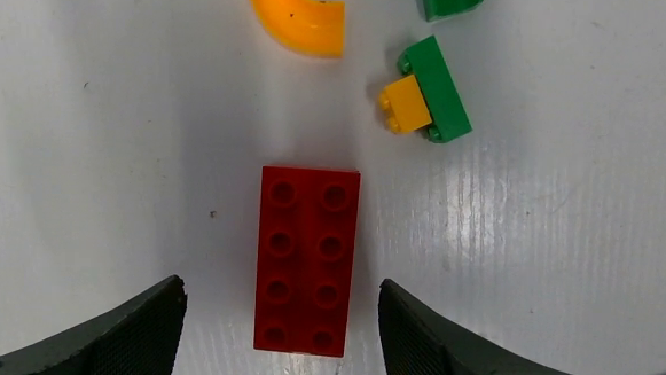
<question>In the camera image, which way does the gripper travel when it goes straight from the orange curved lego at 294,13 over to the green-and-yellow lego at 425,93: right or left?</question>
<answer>Right.</answer>
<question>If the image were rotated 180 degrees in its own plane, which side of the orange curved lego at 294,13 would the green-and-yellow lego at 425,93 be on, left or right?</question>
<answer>Left.</answer>
